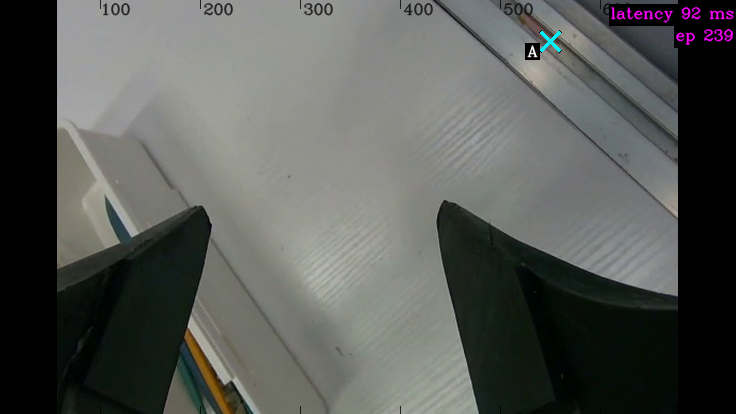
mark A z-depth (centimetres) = 23
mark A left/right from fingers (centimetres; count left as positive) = -12
